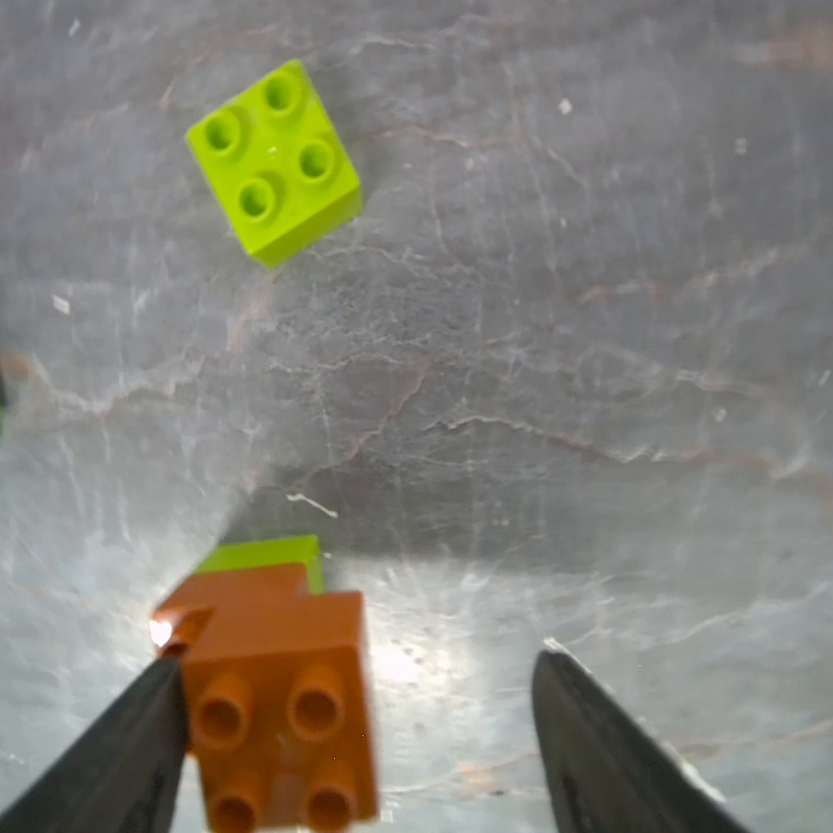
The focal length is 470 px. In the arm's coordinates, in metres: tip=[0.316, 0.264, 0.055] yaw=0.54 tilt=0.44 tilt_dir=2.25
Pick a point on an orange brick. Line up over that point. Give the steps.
Orange brick: at (274, 679)
Going straight down, the gripper lands at: (364, 679)
Gap right in the image ≈ -0.015 m
Gap up in the image ≈ 0.008 m
Image right, in the arm's axes = (cos(yaw), sin(yaw)) = (cos(0.54), sin(0.54)) = (0.858, 0.514)
Image up, in the arm's axes = (-sin(yaw), cos(yaw)) = (-0.514, 0.858)
Move = gap right × image right + gap up × image up = -0.015 × (0.858, 0.514) + 0.008 × (-0.514, 0.858) = (-0.017, -0.001) m
New position = tip + move = (0.316, 0.264) + (-0.017, -0.001) = (0.299, 0.263) m
Length of the move = √((-0.017)² + (-0.001)²) = 0.017 m
Lined up before moving (within 0.02 m)? 0.017 < 0.02, so yes
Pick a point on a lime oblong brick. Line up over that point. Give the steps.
Lime oblong brick: at (284, 550)
Going straight down, the gripper lands at: (364, 679)
Gap right in the image ≈ -0.025 m
Gap up in the image ≈ 0.014 m
Image right, in the arm's axes = (cos(yaw), sin(yaw)) = (cos(0.54), sin(0.54)) = (0.858, 0.514)
Image up, in the arm's axes = (-sin(yaw), cos(yaw)) = (-0.514, 0.858)
Move = gap right × image right + gap up × image up = -0.025 × (0.858, 0.514) + 0.014 × (-0.514, 0.858) = (-0.029, -0.001) m
New position = tip + move = (0.316, 0.264) + (-0.029, -0.001) = (0.287, 0.263) m
Length of the move = √((-0.029)² + (-0.001)²) = 0.029 m
Lined up before moving (within 0.02 m)? 0.029 ≥ 0.02, so no
